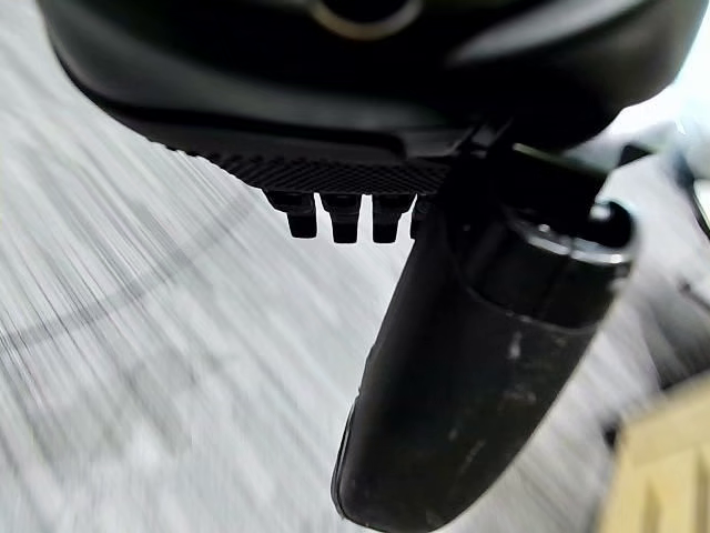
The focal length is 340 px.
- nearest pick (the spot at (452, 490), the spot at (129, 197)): the spot at (452, 490)
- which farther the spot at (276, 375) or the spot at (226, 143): the spot at (276, 375)
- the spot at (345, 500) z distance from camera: 9.8 cm
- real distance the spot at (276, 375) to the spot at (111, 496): 29.8 cm
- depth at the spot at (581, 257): 5.2 cm
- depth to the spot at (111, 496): 49.4 cm
